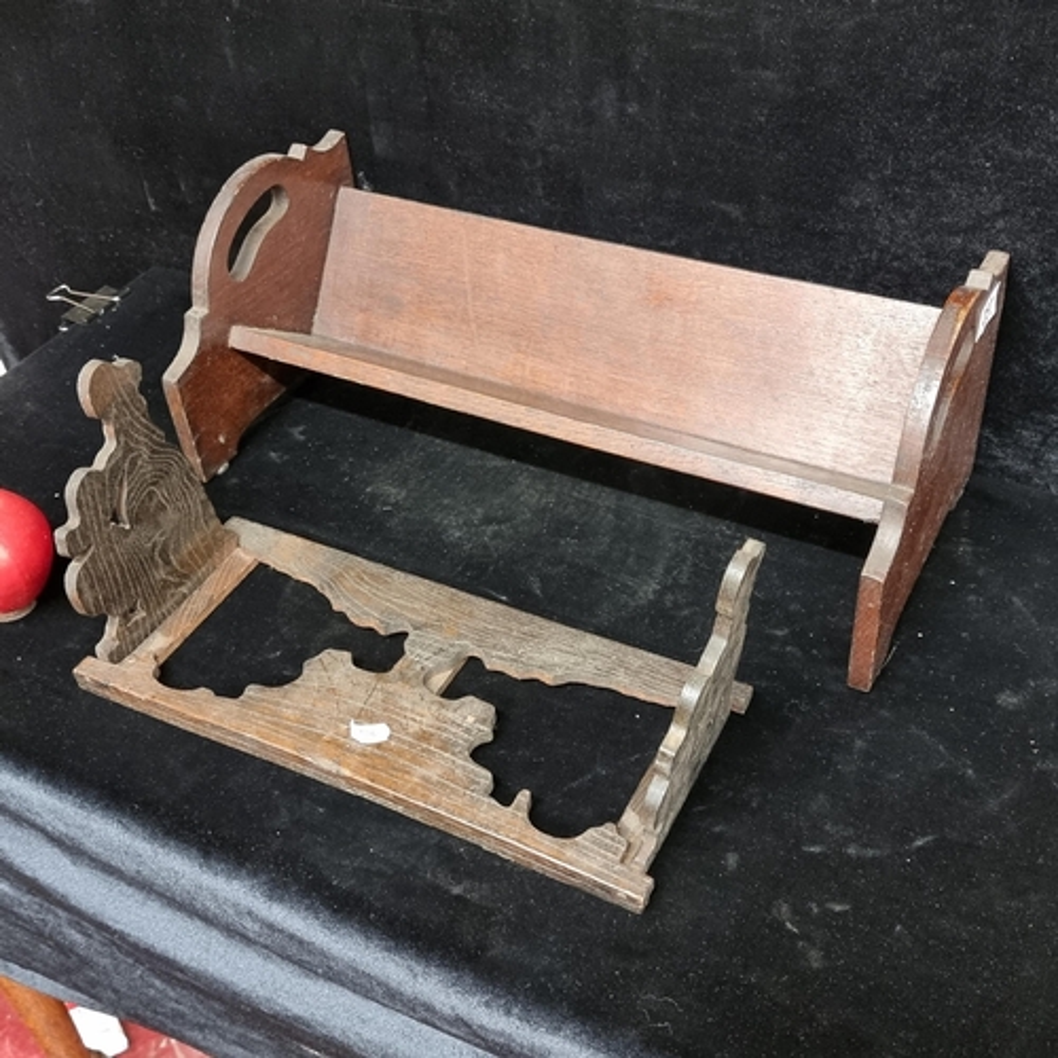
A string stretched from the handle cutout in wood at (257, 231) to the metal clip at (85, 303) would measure 23.8 cm.
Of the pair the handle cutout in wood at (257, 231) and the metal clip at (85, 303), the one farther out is the metal clip.
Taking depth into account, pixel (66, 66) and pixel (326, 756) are 56.6 cm apart.
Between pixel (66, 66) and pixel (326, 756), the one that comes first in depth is pixel (326, 756).
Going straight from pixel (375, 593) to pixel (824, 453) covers 25.6 cm.
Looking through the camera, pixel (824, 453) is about 107.4 cm away.
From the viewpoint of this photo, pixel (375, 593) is 107.4 cm away.
